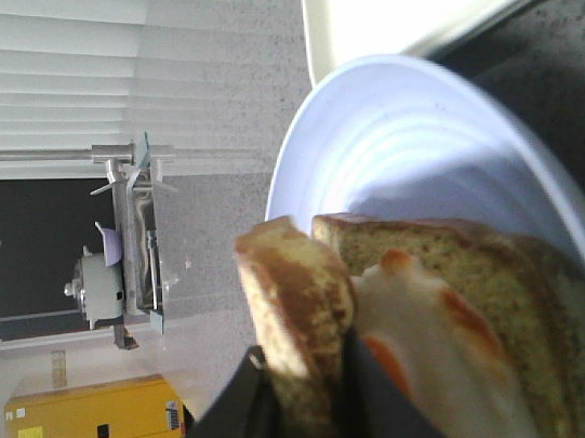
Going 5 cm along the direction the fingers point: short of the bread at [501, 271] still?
no

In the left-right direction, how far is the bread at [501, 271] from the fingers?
Around 4.6 cm to the right.

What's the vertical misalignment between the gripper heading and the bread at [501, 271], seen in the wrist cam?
1.7 cm up in the tool frame.

